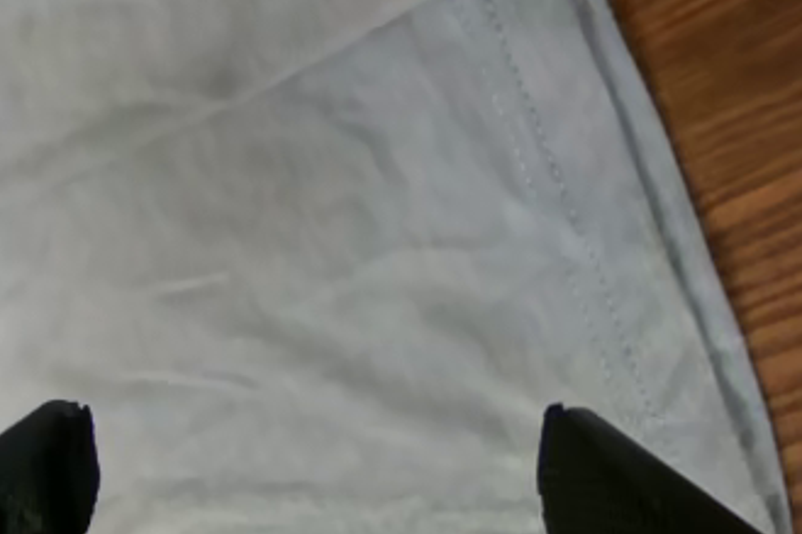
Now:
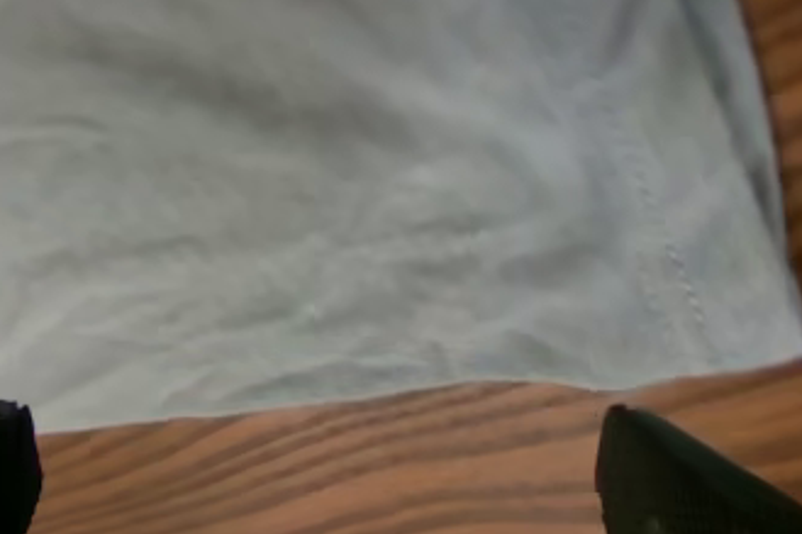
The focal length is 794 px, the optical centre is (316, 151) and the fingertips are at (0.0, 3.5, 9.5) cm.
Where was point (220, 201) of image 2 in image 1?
[341, 459]
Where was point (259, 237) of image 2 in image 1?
[368, 493]
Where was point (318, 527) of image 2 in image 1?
out of view
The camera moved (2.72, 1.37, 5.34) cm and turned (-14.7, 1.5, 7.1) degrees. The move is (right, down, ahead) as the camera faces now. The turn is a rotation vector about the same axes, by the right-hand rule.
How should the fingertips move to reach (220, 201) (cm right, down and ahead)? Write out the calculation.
In image 1: (341, 459)
Lens distortion: small
Without the rotation = (341, 459) rotated by (14.7, -1.5, -7.1) degrees = (343, 238)
Shift in x = 343 - 220 = 123 px
Pixels from centre = 343 - 316 = 27 px
Depth = (focal length · move right - pixels from centre · move ahead) / shift = (794 · 2.72 - 27 · 5.34) / 123 = (2159.68 - 144.18) / 123 = 2015.5 / 123 = 16.4 cm
Right of the camera = (x - centre x) · depth / focal length = (220 - 316) · 16.4 / 794 = -2.0 cm
Down from the camera = (y - centre y) · depth / focal length = (201 - 151) · 16.4 / 794 = 1.0 cm
Offset = (right, down, depth) - fingertips = (-2.0, 1.0, 16.4) - (0.0, 3.5, 9.5) = (-2.0, -2.5, 6.9) cm
Is that point where the fingertips would close? no
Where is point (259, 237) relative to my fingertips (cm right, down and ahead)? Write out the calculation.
In image 1: (368, 493)
Lens distortion: small
Without the rotation = (368, 493) rotated by (14.7, -1.5, -7.1) degrees = (371, 264)
Shift in x = 371 - 259 = 112 px
Pixels from centre = 371 - 316 = 55 px
Depth = (focal length · move right - pixels from centre · move ahead) / shift = (794 · 2.72 - 55 · 5.34) / 112 = (2159.68 - 293.7) / 112 = 1865.98 / 112 = 16.7 cm
Right of the camera = (x - centre x) · depth / focal length = (259 - 316) · 16.7 / 794 = -1.2 cm
Down from the camera = (y - centre y) · depth / focal length = (237 - 151) · 16.7 / 794 = 1.8 cm
Offset = (right, down, depth) - fingertips = (-1.2, 1.8, 16.7) - (0.0, 3.5, 9.5) = (-1.2, -1.7, 7.2) cm
Is that point where the fingertips would close? no
